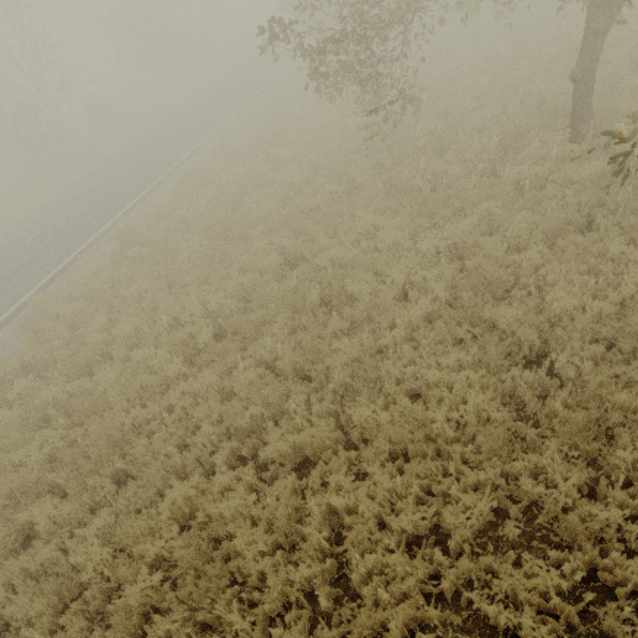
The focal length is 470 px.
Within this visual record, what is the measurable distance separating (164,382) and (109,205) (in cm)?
1217

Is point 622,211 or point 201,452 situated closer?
point 201,452

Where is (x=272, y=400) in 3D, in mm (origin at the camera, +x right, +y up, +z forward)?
(-701, -1273, 7074)

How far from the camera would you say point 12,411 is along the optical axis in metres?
9.03

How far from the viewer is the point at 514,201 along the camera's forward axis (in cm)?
994

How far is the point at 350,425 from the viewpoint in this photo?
263 inches

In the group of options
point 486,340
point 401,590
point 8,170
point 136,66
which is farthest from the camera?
point 136,66

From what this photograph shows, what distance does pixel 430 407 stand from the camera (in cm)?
622

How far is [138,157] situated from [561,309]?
21.0 m

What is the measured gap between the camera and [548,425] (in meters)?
5.57

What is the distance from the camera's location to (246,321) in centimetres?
919

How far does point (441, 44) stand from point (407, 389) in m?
18.9

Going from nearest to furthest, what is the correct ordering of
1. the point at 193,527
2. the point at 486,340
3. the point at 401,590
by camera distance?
1. the point at 401,590
2. the point at 193,527
3. the point at 486,340

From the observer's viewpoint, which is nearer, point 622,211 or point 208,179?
point 622,211

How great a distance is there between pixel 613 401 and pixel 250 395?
16.9 ft

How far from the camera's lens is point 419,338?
7369 millimetres

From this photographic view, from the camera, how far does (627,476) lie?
189 inches

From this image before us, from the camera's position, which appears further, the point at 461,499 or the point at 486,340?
the point at 486,340

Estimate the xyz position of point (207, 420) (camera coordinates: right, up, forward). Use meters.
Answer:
(-1.79, -1.66, 7.41)

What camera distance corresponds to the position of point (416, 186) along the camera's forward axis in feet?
37.8

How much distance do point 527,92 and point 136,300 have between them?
40.6ft

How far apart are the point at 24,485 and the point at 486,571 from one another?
7102 millimetres
